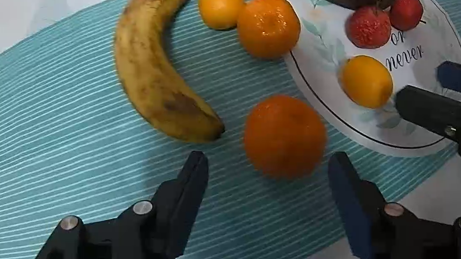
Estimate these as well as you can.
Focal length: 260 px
Q: The small orange near [284, 140]: how wide? No need to be exact.
A: The small orange near [284, 140]: about 4 cm.
